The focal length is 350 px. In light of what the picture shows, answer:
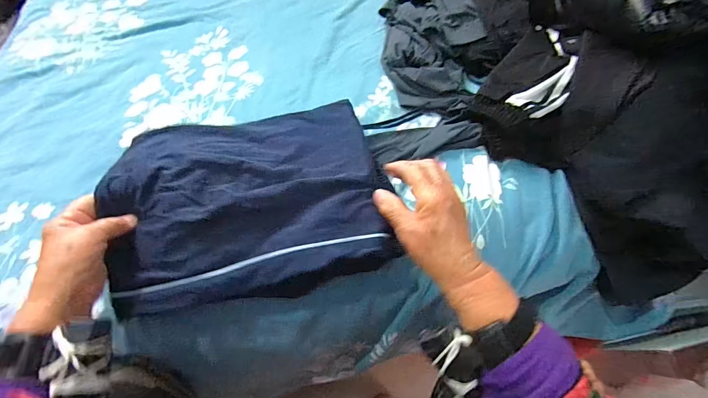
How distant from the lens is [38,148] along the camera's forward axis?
0.567 meters

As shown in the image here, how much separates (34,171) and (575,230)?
2.602 ft

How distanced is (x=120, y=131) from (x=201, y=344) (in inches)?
14.98

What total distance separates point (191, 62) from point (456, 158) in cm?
54.5

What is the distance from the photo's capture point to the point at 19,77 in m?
0.659

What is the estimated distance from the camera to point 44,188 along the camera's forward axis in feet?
1.691

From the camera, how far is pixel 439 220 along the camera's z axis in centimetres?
32.7

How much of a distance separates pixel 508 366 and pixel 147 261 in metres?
0.378

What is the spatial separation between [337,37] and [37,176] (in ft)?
1.859

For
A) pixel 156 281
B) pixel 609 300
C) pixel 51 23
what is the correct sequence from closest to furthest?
pixel 156 281 → pixel 609 300 → pixel 51 23

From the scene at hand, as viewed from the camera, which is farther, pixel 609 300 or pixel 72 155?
pixel 72 155

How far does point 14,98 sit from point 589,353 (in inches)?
47.97

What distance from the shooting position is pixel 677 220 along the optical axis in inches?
17.45

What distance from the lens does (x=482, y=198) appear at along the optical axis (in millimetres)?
481

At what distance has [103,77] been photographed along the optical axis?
0.668 metres

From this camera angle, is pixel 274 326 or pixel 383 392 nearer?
pixel 274 326

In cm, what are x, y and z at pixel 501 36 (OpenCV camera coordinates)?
(23.8, -26.3, 57.4)

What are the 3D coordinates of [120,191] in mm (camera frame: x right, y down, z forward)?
(-269, -8, 403)

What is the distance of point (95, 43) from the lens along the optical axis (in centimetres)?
73.0

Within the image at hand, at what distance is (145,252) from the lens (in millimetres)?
392

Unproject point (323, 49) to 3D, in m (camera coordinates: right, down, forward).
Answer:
(-0.060, -0.296, 0.695)

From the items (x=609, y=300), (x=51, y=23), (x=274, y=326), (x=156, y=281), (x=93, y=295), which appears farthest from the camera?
(x=51, y=23)
